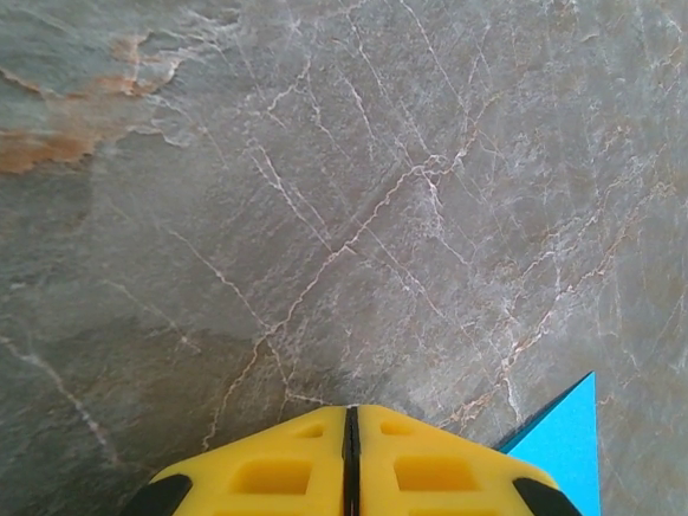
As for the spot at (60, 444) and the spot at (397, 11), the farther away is the spot at (397, 11).
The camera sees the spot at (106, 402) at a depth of 6.8 cm.
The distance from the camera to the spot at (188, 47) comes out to 7.1 cm.
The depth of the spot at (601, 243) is 16.0 cm.
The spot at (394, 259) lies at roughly 10.1 cm from the camera.
